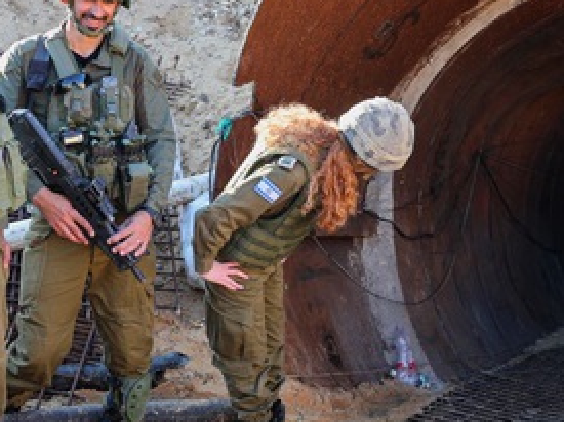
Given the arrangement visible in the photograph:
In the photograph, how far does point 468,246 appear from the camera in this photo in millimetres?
7800

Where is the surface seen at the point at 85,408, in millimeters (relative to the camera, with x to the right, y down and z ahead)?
(-778, 790, 4690)

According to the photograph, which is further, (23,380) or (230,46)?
(230,46)

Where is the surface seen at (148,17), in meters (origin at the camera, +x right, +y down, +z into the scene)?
(-1.22, -1.80, 10.48)

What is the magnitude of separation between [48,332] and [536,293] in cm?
538

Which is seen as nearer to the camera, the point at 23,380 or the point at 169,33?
the point at 23,380

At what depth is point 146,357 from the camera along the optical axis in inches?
179

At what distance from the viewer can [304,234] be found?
14.7 ft

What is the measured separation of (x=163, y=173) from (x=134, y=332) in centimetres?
63

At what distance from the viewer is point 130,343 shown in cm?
450

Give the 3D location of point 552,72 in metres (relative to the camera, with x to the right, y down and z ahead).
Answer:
(1.95, -1.00, 7.87)

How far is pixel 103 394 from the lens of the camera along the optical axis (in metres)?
5.14

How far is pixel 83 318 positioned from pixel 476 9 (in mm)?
2886

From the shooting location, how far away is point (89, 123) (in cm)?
430

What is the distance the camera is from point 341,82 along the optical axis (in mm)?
6202

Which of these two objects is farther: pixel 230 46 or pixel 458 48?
pixel 230 46

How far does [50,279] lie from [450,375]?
3.18 metres

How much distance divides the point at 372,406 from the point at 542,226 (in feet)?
13.2

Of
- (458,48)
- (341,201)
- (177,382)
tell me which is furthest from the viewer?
(458,48)

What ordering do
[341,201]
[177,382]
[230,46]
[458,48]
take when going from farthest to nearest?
1. [230,46]
2. [458,48]
3. [177,382]
4. [341,201]

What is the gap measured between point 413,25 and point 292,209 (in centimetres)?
238

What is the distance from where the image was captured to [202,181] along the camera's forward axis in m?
6.95

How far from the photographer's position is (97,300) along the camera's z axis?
453cm
